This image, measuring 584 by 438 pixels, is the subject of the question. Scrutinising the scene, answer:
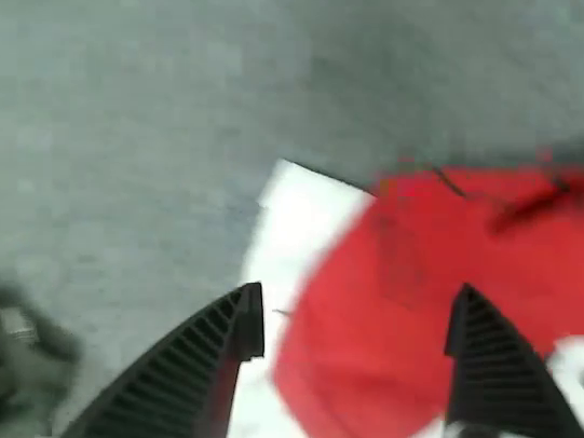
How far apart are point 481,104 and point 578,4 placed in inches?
2.64

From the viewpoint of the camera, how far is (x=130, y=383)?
0.303 feet

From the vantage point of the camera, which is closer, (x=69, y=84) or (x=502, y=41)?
(x=502, y=41)

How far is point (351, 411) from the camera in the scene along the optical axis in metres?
0.24

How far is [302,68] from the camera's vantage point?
0.856 feet

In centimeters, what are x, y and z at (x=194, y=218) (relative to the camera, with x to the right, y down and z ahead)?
(-5.3, 0.0, 26.7)

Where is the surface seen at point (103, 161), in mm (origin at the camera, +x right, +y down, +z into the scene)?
(-107, -33, 276)

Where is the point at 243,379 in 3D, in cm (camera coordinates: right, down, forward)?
(-2.6, 8.6, 26.3)

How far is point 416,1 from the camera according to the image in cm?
25.3

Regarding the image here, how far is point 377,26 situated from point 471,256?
12.8 centimetres

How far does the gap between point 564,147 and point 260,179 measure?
0.15m

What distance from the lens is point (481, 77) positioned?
0.25 metres

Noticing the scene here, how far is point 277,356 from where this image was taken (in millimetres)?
257

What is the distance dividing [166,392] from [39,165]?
23.4 cm

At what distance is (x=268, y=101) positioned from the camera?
263mm

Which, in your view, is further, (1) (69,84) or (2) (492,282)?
(1) (69,84)

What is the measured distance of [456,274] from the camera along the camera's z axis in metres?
0.24

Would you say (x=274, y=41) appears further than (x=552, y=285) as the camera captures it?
Yes

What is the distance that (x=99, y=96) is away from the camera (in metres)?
0.28

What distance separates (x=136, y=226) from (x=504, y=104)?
20.5 cm

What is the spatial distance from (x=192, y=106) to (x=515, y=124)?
0.17 meters
